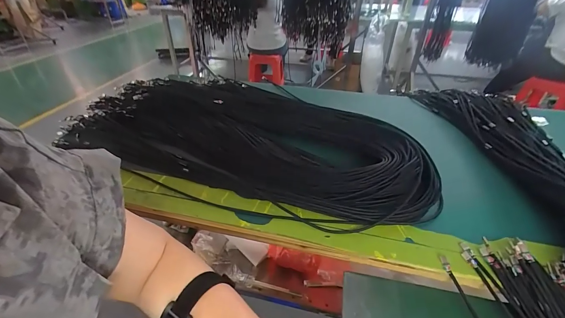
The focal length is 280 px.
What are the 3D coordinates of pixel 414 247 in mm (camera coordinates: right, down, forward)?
(185, 125, 392)

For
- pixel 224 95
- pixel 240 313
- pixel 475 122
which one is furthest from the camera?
pixel 224 95

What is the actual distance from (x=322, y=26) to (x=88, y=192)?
194.8 cm

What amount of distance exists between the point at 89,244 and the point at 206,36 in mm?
2382

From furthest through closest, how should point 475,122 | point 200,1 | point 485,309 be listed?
point 200,1 > point 475,122 > point 485,309

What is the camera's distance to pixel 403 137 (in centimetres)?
51.4

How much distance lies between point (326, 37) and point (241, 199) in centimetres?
180.2

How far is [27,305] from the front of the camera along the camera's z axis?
17.0 cm

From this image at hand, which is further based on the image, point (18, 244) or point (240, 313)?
point (240, 313)

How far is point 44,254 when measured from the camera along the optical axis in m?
0.18

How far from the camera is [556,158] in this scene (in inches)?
19.74

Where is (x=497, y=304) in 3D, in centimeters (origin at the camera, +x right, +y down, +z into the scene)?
(26.6, 18.0, 34.4)

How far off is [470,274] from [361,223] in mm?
148

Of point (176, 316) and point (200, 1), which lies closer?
point (176, 316)

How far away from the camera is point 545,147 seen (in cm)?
53.8

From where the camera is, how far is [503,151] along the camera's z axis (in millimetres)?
554

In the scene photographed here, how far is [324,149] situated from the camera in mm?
574

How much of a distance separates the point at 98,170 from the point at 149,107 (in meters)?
0.49

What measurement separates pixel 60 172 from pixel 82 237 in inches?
2.13

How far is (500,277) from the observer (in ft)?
1.19

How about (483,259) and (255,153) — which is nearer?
(483,259)

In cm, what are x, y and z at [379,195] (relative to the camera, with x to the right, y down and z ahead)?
(15.5, 5.8, 44.2)

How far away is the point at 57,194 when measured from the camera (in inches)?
8.07
